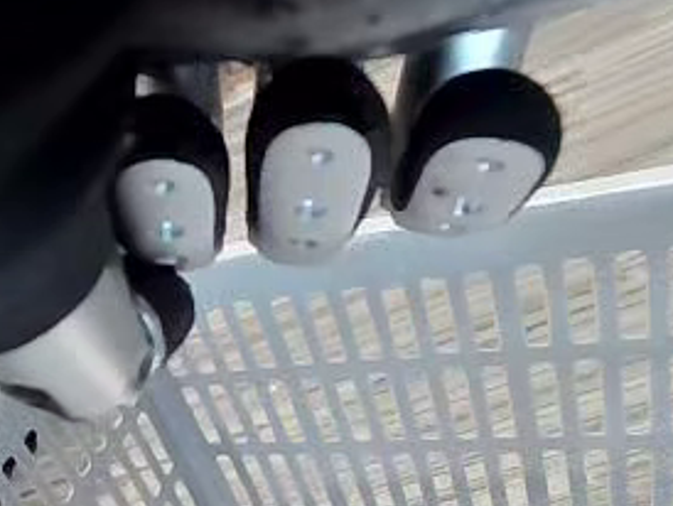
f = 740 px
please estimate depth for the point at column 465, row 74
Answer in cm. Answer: roughly 9.8 centimeters
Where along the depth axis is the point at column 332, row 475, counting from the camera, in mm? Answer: roughly 344 millimeters
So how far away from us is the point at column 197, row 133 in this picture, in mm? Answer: roughly 84 millimeters
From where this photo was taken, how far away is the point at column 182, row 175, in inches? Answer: roughly 3.3 inches
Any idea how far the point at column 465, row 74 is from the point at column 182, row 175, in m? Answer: roughly 0.038 meters
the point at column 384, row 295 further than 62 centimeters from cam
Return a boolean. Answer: false
